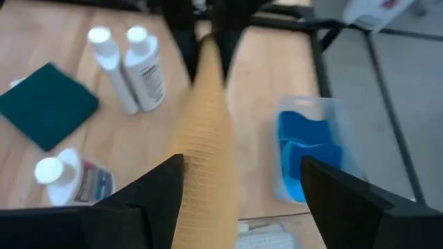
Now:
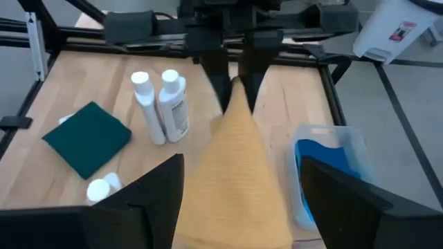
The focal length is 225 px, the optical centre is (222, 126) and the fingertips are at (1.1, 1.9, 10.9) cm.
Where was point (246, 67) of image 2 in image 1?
[220, 24]
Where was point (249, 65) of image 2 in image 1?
[223, 20]
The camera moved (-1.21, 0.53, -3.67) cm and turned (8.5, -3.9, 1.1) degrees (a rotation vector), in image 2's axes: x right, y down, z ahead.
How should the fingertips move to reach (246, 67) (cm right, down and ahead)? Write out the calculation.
Same point in image 1: (220, 24)
Lens distortion: small
With the camera's turn undone = (220, 24) rotated by (-8.5, 3.9, -1.1) degrees = (234, 62)
Shift in x = 234 - 246 = -12 px
Pixels from centre = 234 - 222 = 12 px
Depth = (focal length * move right - pixels from centre * move ahead) / shift = (225 * (-1.21) - 12 * (-3.67)) / (-12) = (-272.25 - (-44.04)) / (-12) = -228.21 / (-12) = 19.0 cm
Right of the camera = (x - centre x) * depth / focal length = (246 - 222) * 19.0 / 225 = 2.0 cm
Down from the camera = (y - centre y) * depth / focal length = (67 - 126) * 19.0 / 225 = -5.0 cm
Offset = (right, down, depth) - fingertips = (2.0, -5.0, 19.0) - (1.1, 1.9, 10.9) = (0.9, -6.9, 8.1) cm
Between the fingers? no
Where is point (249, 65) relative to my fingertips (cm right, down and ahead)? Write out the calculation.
Same point in image 1: (223, 20)
Lens distortion: small
With the camera's turn undone = (223, 20) rotated by (-8.5, 3.9, -1.1) degrees = (236, 58)
Shift in x = 236 - 249 = -13 px
Pixels from centre = 236 - 222 = 14 px
Depth = (focal length * move right - pixels from centre * move ahead) / shift = (225 * (-1.21) - 14 * (-3.67)) / (-13) = (-272.25 - (-51.38)) / (-13) = -220.87 / (-13) = 17.0 cm
Right of the camera = (x - centre x) * depth / focal length = (249 - 222) * 17.0 / 225 = 2.0 cm
Down from the camera = (y - centre y) * depth / focal length = (65 - 126) * 17.0 / 225 = -4.6 cm
Offset = (right, down, depth) - fingertips = (2.0, -4.6, 17.0) - (1.1, 1.9, 10.9) = (0.9, -6.5, 6.1) cm
Between the fingers? no
